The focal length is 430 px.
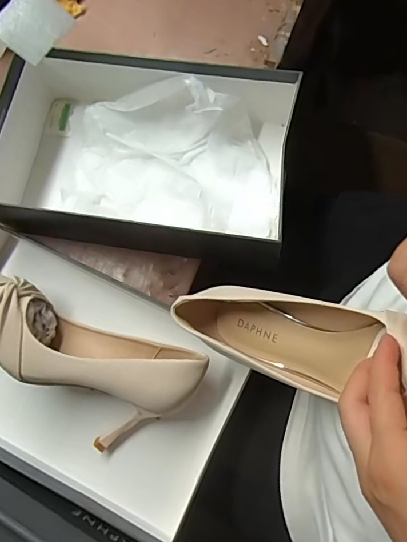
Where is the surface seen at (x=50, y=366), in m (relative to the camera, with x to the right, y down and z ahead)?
(-0.130, 0.081, 0.377)

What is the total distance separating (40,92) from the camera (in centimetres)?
48.5

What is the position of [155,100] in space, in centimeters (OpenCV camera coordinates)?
(-5.2, -18.6, 46.0)

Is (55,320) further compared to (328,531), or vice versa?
(55,320)

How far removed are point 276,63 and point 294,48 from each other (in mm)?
577

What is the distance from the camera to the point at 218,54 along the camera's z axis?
0.520 metres

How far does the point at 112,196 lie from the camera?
1.547ft

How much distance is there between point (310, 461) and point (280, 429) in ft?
0.428

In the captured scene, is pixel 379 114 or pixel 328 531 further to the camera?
pixel 379 114

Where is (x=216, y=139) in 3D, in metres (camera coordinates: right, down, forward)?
(0.015, -0.146, 0.467)

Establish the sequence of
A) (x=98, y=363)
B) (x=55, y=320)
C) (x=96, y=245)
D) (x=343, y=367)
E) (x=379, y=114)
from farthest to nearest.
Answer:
(x=379, y=114), (x=96, y=245), (x=55, y=320), (x=98, y=363), (x=343, y=367)

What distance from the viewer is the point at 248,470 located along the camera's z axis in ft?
1.564

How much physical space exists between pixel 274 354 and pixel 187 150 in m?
0.252

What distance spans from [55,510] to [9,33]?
0.429 m

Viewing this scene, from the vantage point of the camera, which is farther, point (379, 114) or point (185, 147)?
point (379, 114)

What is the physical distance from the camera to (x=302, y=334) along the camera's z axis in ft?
1.122

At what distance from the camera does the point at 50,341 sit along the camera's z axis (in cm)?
43.6

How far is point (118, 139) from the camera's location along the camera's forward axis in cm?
47.6

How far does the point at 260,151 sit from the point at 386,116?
2.675 ft

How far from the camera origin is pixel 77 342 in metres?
0.440

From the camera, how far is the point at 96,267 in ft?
1.543

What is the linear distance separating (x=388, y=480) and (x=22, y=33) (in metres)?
0.472

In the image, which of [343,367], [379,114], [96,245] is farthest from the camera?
[379,114]
